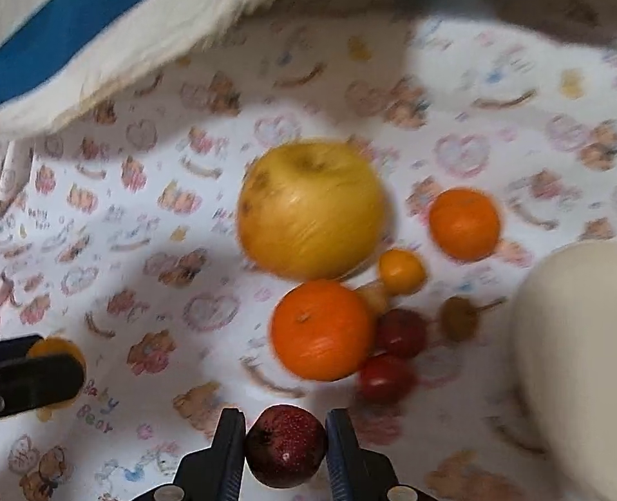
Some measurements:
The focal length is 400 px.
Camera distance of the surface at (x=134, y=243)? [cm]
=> 30.9cm.
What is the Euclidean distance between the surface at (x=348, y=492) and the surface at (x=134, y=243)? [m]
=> 0.287m.
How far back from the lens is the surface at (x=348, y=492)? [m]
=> 0.075m.
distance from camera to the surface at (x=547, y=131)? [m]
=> 0.213m.
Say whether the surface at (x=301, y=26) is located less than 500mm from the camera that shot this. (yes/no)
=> Yes.
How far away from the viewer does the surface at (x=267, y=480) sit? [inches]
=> 4.0in.
